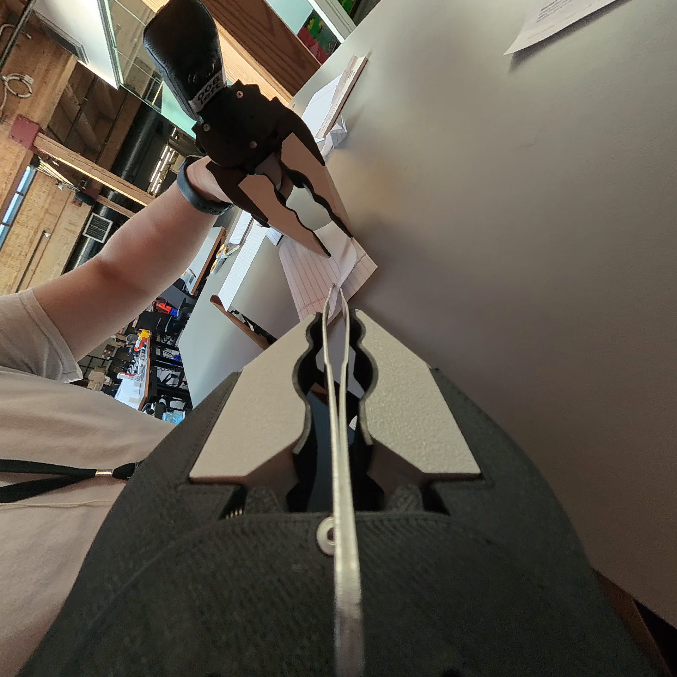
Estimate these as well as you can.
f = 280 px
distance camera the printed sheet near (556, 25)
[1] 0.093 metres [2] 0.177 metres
2
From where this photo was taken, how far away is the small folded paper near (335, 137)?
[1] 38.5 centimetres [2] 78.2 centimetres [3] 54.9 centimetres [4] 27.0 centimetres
1
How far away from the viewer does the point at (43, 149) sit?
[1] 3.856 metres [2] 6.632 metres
1
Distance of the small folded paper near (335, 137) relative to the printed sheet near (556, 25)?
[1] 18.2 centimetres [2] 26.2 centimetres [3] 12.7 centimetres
2
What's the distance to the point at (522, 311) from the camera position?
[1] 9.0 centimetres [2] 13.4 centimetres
2
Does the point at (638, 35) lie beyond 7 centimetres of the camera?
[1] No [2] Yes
2
